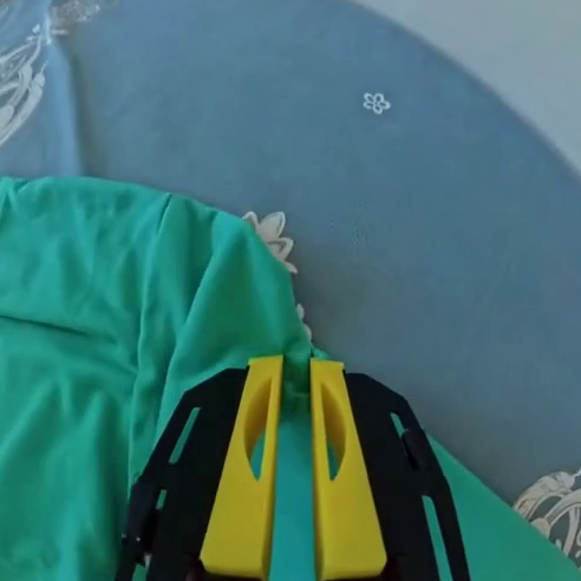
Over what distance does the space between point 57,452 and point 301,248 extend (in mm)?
188

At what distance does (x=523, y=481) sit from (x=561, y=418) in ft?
0.19

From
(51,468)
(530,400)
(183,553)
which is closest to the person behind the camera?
(183,553)

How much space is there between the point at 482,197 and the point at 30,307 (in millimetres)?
311

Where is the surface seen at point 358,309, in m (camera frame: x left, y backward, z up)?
(-0.039, -0.190, -0.010)

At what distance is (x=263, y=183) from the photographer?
20.7cm

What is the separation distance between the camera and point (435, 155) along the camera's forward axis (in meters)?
0.23

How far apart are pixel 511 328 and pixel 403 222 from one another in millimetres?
103

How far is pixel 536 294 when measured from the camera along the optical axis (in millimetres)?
205

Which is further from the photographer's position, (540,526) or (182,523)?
(540,526)

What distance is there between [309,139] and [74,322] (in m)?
0.19

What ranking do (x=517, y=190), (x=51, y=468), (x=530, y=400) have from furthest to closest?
1. (x=517, y=190)
2. (x=530, y=400)
3. (x=51, y=468)

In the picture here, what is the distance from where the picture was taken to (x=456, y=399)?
7.07 inches

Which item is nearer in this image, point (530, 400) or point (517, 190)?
point (530, 400)

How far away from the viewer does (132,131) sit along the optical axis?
21.1cm

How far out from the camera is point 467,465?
0.17 m

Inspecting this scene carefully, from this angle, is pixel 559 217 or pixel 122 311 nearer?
pixel 122 311

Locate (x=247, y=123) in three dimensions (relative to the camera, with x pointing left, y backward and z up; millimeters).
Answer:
(29, -219, 117)

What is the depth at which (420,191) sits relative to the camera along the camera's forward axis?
0.707 feet

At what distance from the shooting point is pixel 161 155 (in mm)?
207

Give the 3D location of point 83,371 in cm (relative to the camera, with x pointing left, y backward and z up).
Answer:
(11.9, -16.3, -4.0)

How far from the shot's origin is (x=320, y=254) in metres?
0.20

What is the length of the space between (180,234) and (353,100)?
6.45 inches
